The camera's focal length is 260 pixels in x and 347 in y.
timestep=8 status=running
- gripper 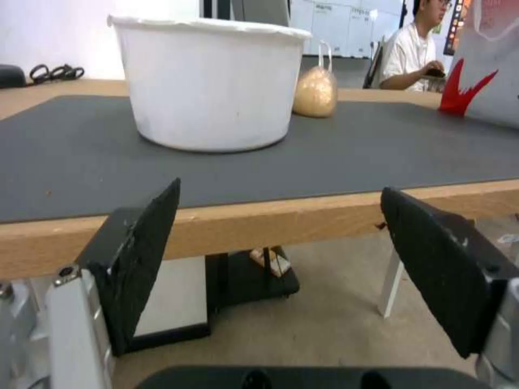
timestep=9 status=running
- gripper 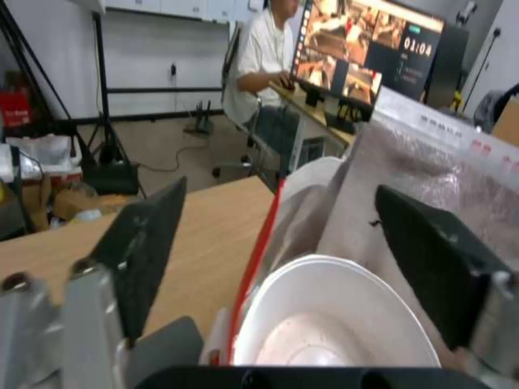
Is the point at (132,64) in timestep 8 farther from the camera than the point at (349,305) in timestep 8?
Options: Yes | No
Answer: No
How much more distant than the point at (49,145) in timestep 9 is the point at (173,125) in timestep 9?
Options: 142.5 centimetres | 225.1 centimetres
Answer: 142.5 centimetres
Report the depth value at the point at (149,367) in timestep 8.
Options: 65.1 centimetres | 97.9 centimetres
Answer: 97.9 centimetres
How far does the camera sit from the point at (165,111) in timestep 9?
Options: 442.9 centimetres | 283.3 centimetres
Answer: 283.3 centimetres
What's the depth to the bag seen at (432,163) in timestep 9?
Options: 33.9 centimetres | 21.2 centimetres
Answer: 33.9 centimetres
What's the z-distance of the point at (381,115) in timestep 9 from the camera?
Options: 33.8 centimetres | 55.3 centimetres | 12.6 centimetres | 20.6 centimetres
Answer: 33.8 centimetres
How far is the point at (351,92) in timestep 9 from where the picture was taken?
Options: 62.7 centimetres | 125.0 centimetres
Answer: 125.0 centimetres
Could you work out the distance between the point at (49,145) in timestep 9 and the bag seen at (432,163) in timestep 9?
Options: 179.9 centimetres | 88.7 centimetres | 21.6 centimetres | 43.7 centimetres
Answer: 179.9 centimetres
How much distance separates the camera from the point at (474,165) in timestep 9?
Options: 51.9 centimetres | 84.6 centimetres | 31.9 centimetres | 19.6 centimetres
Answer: 31.9 centimetres
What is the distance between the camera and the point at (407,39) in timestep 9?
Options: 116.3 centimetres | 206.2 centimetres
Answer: 116.3 centimetres
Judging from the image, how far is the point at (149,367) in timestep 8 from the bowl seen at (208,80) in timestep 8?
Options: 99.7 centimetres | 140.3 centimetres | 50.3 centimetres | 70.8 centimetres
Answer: 99.7 centimetres
